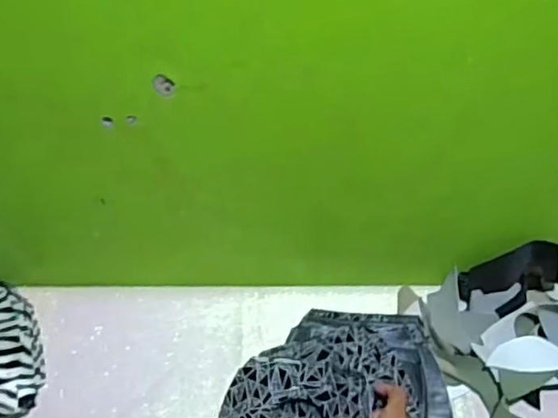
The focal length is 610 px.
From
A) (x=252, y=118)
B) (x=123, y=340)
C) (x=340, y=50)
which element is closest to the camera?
(x=340, y=50)

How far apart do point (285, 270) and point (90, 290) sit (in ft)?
0.894

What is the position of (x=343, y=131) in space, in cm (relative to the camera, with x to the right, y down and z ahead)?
(6.7, -7.8, 62.4)

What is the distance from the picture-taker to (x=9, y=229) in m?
0.758

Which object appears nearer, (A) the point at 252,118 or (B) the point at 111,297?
(A) the point at 252,118

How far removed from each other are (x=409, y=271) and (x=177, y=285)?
30.6 centimetres

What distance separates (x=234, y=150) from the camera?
25.99 inches

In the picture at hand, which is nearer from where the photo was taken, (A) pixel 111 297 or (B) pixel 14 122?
(B) pixel 14 122

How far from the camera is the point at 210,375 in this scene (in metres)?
0.770

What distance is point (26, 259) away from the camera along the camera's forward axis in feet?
2.627

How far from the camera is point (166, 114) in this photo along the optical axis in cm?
62.6

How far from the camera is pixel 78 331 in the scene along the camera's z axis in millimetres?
802

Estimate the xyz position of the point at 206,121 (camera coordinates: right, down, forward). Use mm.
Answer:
(-72, -89, 633)

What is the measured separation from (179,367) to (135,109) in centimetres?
33.7

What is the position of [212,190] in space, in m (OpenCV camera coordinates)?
(-0.073, -0.020, 0.702)

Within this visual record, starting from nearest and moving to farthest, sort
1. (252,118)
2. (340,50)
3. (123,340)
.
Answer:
(340,50) < (252,118) < (123,340)

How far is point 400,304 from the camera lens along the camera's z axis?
32.45 inches

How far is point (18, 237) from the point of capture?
0.770 m

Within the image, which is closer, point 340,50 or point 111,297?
point 340,50

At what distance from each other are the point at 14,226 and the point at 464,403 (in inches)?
23.14

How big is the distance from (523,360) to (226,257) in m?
0.387

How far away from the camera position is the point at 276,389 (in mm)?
672
